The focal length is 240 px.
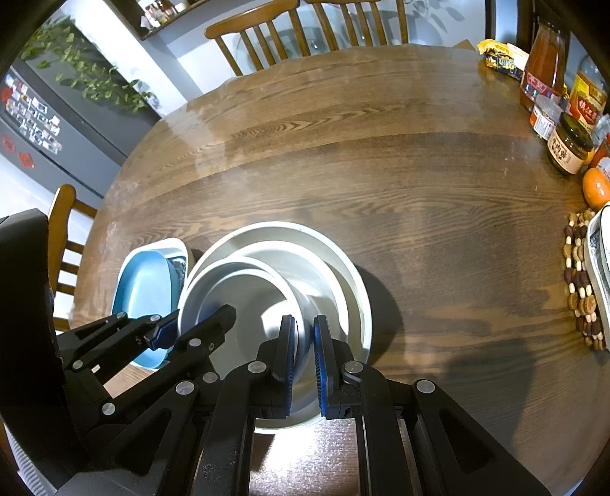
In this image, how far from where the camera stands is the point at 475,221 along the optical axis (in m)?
0.168

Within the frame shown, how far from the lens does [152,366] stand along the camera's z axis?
184 millimetres

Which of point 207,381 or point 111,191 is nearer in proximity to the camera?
point 207,381

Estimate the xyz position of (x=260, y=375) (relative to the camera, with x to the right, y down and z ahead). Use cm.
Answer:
(-1.5, 4.0, 7.4)

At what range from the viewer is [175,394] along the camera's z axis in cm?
6.1

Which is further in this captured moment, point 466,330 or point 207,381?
point 466,330

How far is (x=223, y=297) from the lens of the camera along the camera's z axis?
0.151m

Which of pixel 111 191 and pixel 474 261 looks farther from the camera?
pixel 111 191

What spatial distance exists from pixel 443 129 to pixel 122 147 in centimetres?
137.6

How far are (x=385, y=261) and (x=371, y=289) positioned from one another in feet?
0.084

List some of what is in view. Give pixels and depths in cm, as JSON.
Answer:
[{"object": "blue oblong plate", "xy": [145, 289], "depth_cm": 24.3}, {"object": "white bowl", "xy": [258, 306], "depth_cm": 16.7}, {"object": "wide pale plate", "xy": [342, 264], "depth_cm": 13.6}]

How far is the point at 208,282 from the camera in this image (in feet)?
0.449

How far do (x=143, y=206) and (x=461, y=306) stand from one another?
1.501 ft

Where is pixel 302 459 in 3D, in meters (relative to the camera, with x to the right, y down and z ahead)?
(-0.001, 0.165, 0.145)

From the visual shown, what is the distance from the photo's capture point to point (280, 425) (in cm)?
10.9

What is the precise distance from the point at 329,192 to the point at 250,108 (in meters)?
0.247

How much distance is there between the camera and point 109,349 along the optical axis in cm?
8.7

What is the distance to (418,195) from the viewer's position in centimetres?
19.3
